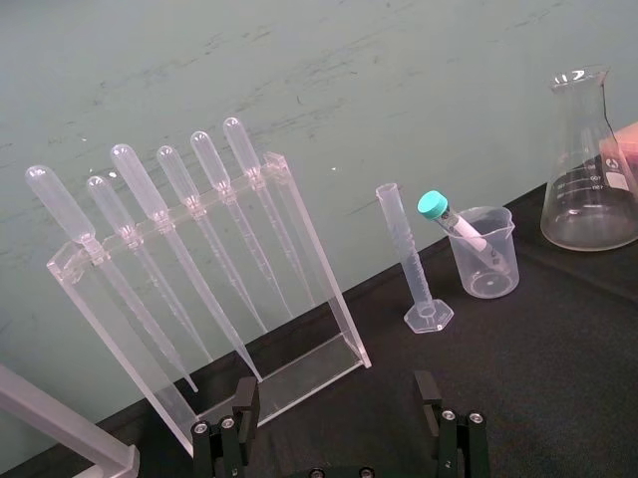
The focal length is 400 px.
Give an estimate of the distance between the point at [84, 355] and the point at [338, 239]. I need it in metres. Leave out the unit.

0.438

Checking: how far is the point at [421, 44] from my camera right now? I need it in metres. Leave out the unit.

0.613

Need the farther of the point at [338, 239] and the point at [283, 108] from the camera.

point at [338, 239]

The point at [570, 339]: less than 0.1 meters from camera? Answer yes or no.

no

